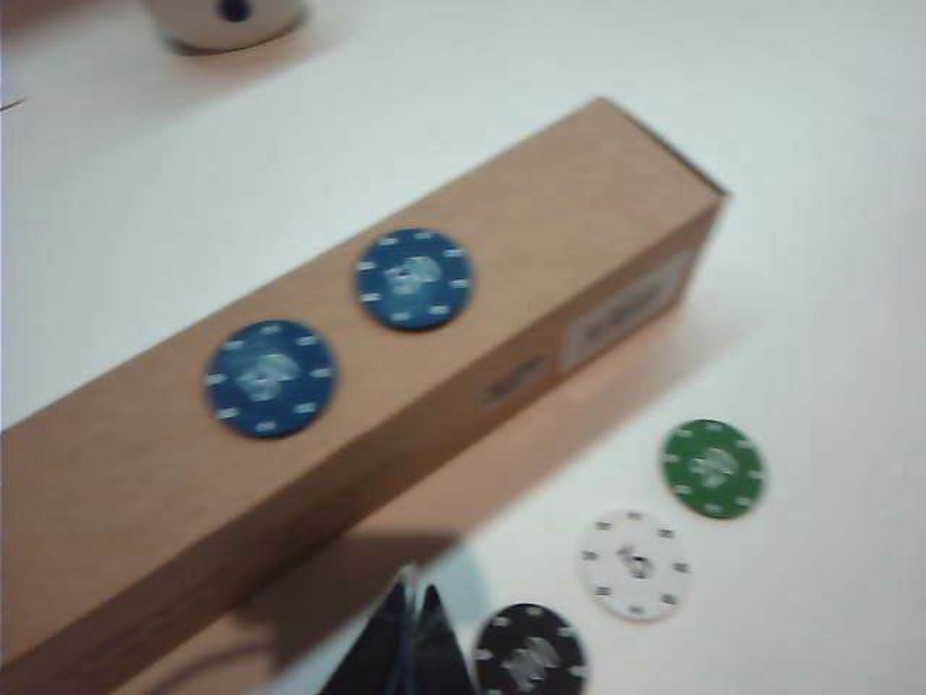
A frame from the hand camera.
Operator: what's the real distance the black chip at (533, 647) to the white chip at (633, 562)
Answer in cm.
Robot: about 4.7 cm
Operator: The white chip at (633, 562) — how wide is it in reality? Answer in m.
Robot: about 0.039 m
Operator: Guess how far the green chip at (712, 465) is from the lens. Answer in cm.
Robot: about 25.5 cm
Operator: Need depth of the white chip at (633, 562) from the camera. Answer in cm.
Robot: about 23.9 cm
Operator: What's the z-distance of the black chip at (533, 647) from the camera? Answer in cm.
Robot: about 22.7 cm
